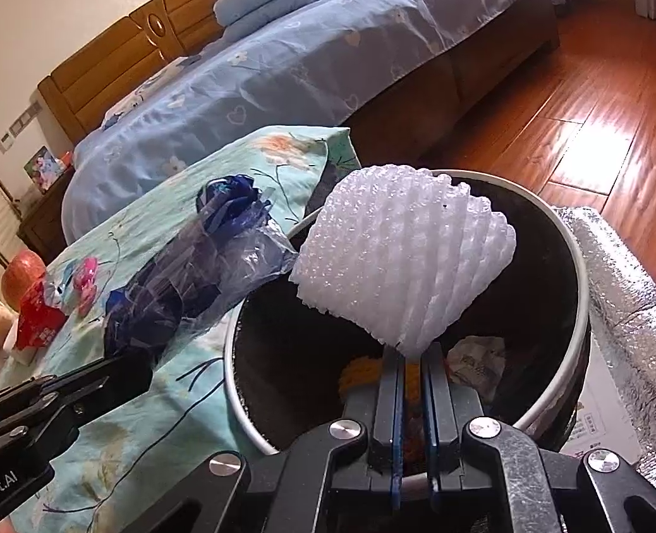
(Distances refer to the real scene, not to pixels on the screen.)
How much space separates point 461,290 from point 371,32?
76.2 centimetres

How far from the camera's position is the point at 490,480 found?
0.07 m

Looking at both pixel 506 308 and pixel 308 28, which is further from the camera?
pixel 308 28

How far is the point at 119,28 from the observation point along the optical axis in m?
1.81

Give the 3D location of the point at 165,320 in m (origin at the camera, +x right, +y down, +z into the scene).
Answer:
(-0.070, 0.023, 0.155)

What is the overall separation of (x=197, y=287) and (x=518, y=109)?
3.673 feet

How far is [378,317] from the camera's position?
115 millimetres

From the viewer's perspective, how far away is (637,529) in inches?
1.65

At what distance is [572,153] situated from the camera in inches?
30.38

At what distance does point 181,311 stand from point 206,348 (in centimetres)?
5.2

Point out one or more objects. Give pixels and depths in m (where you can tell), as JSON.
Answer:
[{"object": "wrapper", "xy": [189, 267], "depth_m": 0.153}, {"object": "apple", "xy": [22, 275]}, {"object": "white foam fruit net", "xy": [405, 267]}, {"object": "red packet", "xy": [39, 324]}]

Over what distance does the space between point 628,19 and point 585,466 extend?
201.8cm

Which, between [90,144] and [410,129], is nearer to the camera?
[410,129]

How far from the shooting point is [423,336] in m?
0.11

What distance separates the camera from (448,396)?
90 millimetres

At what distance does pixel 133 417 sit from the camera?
0.19 metres

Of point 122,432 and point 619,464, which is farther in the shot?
point 122,432

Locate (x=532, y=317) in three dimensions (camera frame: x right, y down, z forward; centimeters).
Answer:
(13.2, 3.5, 22.9)
